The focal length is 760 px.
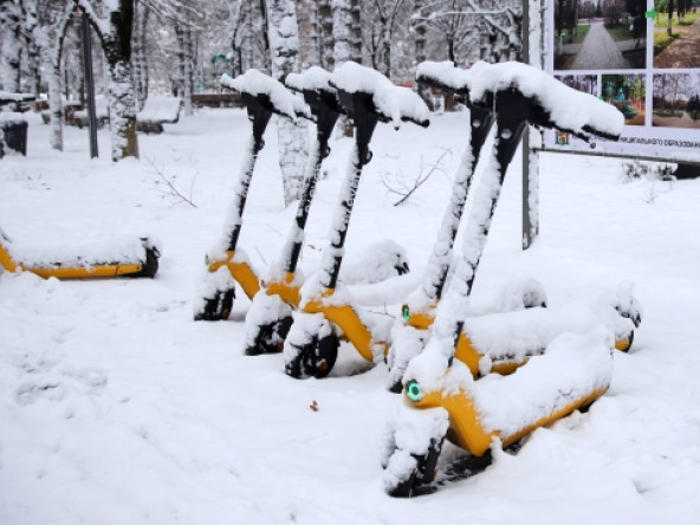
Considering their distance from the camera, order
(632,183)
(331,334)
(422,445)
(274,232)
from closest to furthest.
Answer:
(422,445) → (331,334) → (274,232) → (632,183)

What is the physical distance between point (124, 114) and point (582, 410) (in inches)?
456

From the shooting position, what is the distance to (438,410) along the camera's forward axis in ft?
9.37

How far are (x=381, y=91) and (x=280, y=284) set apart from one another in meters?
1.40

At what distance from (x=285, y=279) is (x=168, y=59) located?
56661mm

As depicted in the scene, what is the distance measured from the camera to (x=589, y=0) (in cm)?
629

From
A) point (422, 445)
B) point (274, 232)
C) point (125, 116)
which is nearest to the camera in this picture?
point (422, 445)

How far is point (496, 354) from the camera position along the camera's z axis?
3.70 metres

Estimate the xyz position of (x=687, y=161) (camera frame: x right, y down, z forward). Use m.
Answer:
(2.47, -0.74, 5.61)

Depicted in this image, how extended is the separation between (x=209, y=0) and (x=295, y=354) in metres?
35.1

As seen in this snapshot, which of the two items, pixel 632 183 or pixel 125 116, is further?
pixel 125 116

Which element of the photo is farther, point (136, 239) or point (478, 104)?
point (136, 239)

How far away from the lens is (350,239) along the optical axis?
7.61 meters

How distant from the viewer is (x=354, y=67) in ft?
11.7

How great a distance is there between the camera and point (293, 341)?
13.1 ft

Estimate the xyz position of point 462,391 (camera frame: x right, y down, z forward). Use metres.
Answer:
(0.43, 0.50, 2.92)

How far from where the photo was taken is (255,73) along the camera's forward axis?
460cm

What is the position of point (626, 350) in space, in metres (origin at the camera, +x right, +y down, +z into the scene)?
(1.54, 0.49, 4.26)

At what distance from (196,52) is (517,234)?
4659 centimetres

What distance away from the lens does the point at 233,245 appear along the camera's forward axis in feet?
16.5

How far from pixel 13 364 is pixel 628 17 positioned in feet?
16.5

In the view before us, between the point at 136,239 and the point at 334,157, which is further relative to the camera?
the point at 334,157

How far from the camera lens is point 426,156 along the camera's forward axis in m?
14.9
